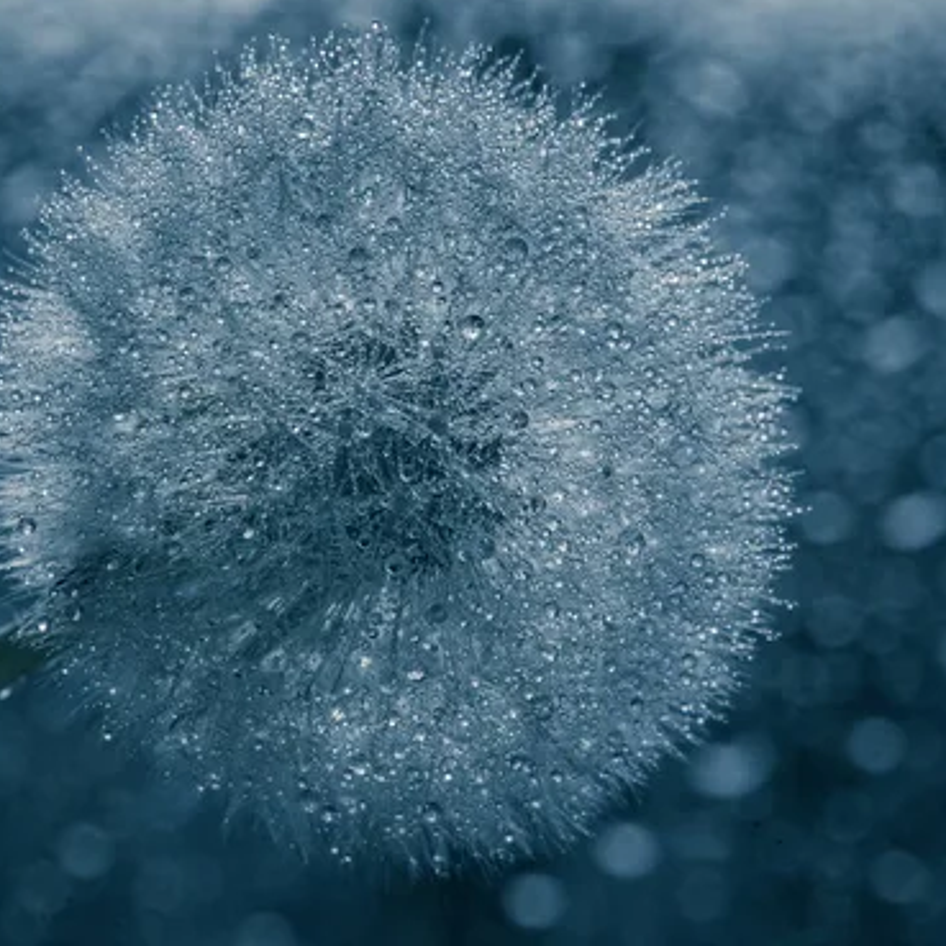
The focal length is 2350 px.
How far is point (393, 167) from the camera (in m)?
0.125
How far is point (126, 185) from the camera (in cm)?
12.8
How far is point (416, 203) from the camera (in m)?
0.124
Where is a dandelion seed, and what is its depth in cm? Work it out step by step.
Pixel: (388, 455)
Opposite edges: (142, 132), (634, 778)
Apparent span = sqrt((634 - 142)**2 + (778 - 132)**2) = 812 px
Actual span ~ 4.3 cm
Distance = focal length * actual span / apparent span = 2350 * 4.3 / 812 = 12.4 cm
